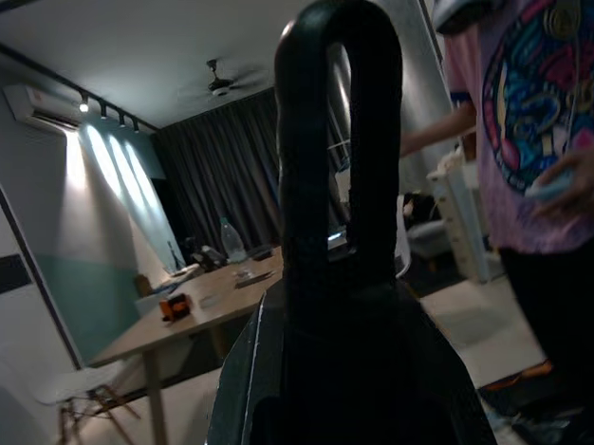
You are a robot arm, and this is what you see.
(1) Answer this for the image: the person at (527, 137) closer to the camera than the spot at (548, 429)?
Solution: Yes.
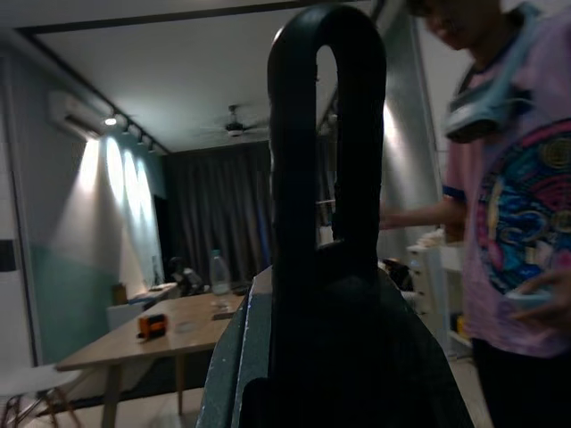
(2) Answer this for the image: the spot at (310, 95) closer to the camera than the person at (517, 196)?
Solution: Yes.
